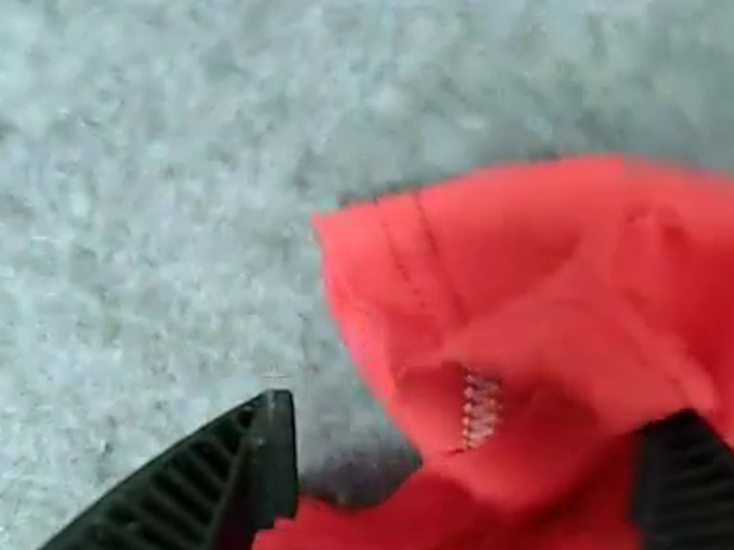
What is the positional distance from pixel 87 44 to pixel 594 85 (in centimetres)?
7.8

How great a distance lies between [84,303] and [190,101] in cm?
4.4

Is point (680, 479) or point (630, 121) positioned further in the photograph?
point (630, 121)

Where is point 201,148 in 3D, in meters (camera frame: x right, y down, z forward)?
(-0.027, -0.021, 0.139)

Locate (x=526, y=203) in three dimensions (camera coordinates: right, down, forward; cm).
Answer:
(2.5, -1.1, 13.6)

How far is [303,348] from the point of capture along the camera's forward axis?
15.9 cm

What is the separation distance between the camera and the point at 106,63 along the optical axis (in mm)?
132

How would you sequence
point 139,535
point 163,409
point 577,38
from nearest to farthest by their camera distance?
1. point 139,535
2. point 577,38
3. point 163,409

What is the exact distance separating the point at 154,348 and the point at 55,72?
0.173 ft

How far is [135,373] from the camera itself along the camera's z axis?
0.528 ft

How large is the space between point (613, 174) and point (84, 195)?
86mm

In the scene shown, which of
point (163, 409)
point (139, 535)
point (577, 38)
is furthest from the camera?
point (163, 409)

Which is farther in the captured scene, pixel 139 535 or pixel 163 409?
pixel 163 409

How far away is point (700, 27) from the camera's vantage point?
13.2 centimetres

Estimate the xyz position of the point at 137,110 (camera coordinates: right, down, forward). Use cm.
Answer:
(-3.7, -2.6, 13.6)

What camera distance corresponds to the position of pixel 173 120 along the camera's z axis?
0.14 metres

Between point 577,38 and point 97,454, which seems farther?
point 97,454

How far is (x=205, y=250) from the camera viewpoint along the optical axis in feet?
0.48

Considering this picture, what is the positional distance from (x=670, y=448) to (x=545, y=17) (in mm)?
65

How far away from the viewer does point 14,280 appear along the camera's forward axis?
15.1cm

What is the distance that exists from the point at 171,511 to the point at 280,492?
25 millimetres

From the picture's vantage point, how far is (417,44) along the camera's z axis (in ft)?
0.43

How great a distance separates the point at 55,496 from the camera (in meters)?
0.18
